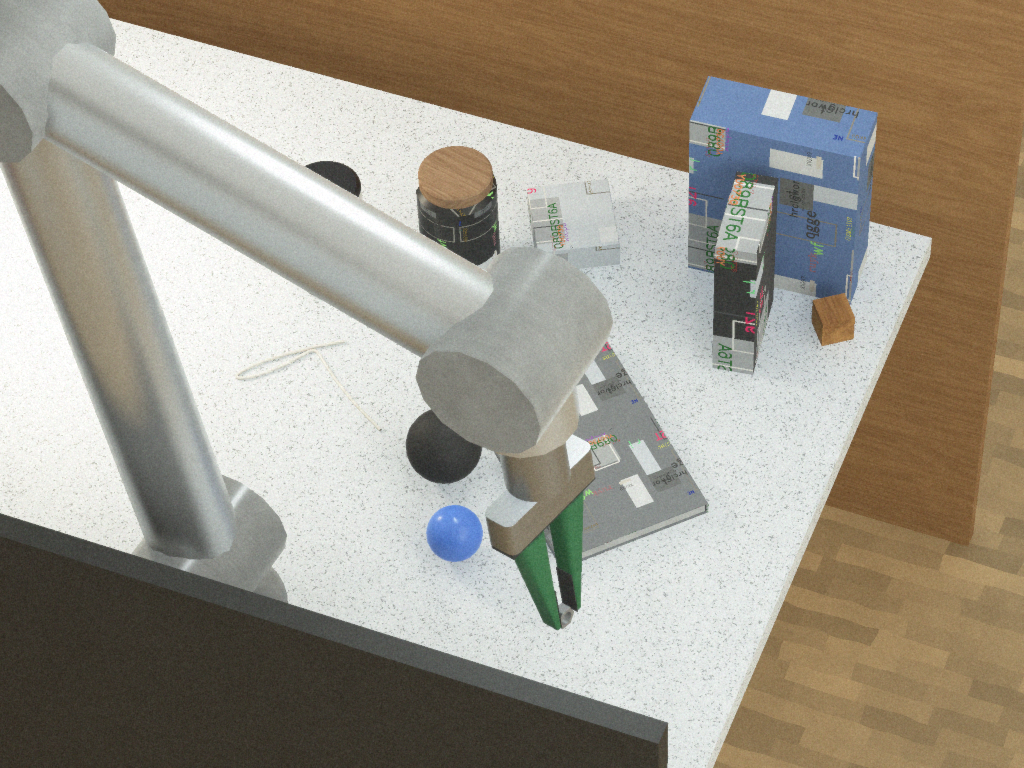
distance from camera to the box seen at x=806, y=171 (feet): 9.5
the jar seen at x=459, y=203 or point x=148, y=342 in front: point x=148, y=342
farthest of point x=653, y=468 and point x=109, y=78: point x=653, y=468
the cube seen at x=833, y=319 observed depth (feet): 9.7
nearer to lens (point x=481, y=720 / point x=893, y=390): point x=481, y=720
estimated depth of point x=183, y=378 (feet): 8.5
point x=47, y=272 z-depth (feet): 8.1
